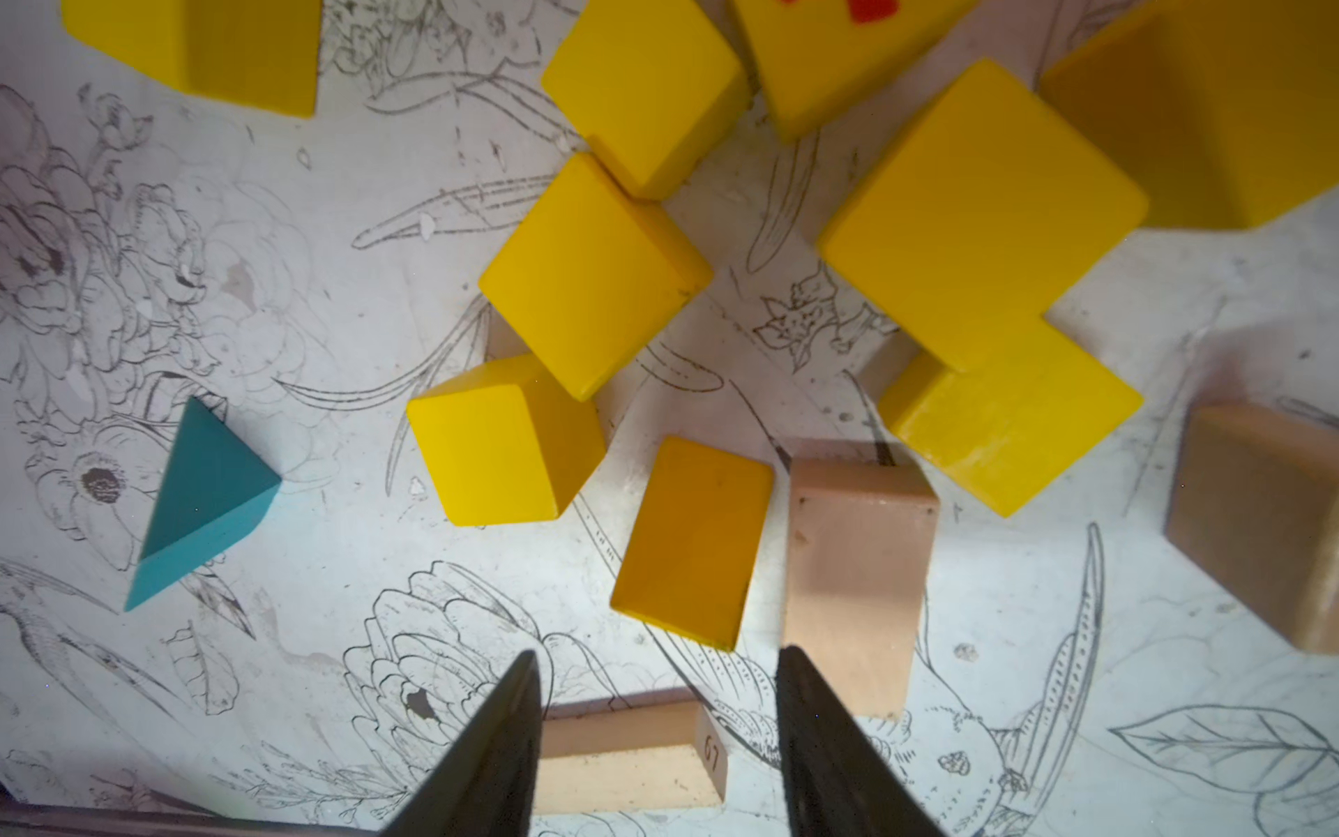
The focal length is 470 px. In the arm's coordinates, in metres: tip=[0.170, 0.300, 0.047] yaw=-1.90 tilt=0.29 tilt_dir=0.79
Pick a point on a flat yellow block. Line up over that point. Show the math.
Flat yellow block: pixel (693, 540)
Where the gripper would land: (673, 634)
Error right in the picture ≈ 0.002 m
Error up in the picture ≈ 0.016 m
Picture right, in the arm's axes = (cos(yaw), sin(yaw)) = (cos(-1.90), sin(-1.90)) = (-0.323, -0.946)
Picture up, in the arm's axes = (-sin(yaw), cos(yaw)) = (0.946, -0.323)
Move = error right × picture right + error up × picture up = 0.002 × (-0.323, -0.946) + 0.016 × (0.946, -0.323) = (0.014, -0.007) m
New position = tip + move = (0.170, 0.300) + (0.014, -0.007) = (0.184, 0.293) m
Distance to move = √(0.014² + (-0.007)²) = 0.016 m
Lined up before the move (within 0.02 m)? 0.016 < 0.02, so yes
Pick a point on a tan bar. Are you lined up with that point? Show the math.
Tan bar: pixel (623, 755)
Where the gripper would land: (673, 634)
Error right in the picture ≈ -0.019 m
Error up in the picture ≈ -0.062 m
Picture right, in the arm's axes = (cos(yaw), sin(yaw)) = (cos(-1.90), sin(-1.90)) = (-0.323, -0.946)
Picture up, in the arm's axes = (-sin(yaw), cos(yaw)) = (0.946, -0.323)
Move = error right × picture right + error up × picture up = -0.019 × (-0.323, -0.946) + (-0.062) × (0.946, -0.323) = (-0.053, 0.038) m
New position = tip + move = (0.170, 0.300) + (-0.053, 0.038) = (0.117, 0.338) m
Distance to move = √((-0.053)² + 0.038²) = 0.065 m
Lined up (within 0.02 m)? 0.065 ≥ 0.02, so no
